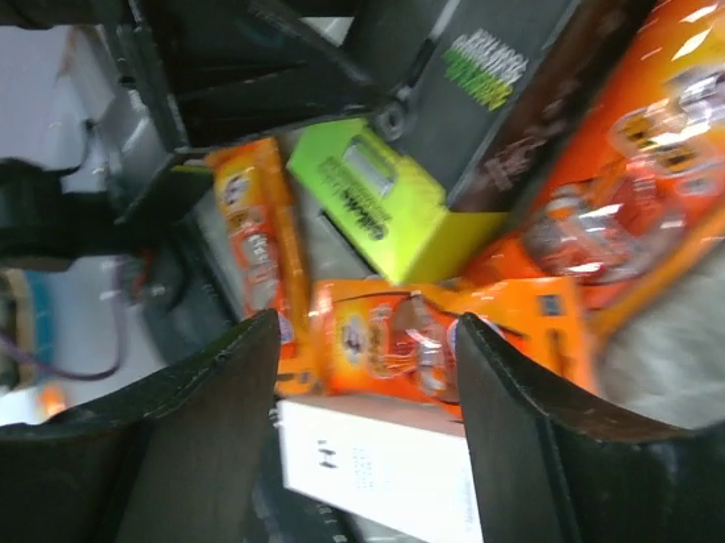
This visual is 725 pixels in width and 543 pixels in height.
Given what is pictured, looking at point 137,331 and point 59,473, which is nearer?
point 59,473

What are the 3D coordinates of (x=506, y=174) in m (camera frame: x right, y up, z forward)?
(0.060, 0.040, 0.211)

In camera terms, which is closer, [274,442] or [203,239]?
[274,442]

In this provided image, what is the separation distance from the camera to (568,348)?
0.667ft

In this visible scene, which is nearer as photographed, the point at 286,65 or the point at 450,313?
the point at 286,65

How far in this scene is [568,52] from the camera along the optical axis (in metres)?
0.177

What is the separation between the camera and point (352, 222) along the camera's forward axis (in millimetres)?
250

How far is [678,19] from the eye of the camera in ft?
0.565

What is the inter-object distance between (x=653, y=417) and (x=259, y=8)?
21.6 cm

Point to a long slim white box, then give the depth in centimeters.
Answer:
(386,472), 27.2 centimeters

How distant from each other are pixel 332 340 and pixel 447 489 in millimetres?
113

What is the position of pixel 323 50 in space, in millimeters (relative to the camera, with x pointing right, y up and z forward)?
(-14, 80, 185)

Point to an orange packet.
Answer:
(400,340)

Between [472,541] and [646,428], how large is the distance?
199 millimetres

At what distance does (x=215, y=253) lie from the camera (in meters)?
0.447

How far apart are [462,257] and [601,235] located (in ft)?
0.213

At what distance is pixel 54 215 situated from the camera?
43.2 centimetres

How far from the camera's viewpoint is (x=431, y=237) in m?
0.217

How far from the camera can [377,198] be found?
0.777 ft
